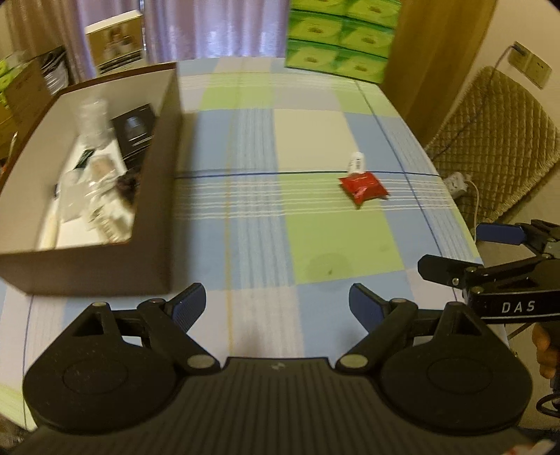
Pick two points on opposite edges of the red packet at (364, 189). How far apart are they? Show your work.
Physical size ~ 4.0 cm
Edges: (358, 173), (369, 199)
Size in the image = sqrt((369 - 358)**2 + (199 - 173)**2) = 28 px
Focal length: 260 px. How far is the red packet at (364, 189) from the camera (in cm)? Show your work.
Depth = focal length * physical size / size in the image = 260 * 4.0 / 28 = 37.1 cm
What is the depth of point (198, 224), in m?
0.323
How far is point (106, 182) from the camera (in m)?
0.316
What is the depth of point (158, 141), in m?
0.255
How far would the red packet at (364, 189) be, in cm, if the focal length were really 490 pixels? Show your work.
Depth = focal length * physical size / size in the image = 490 * 4.0 / 28 = 70.0 cm
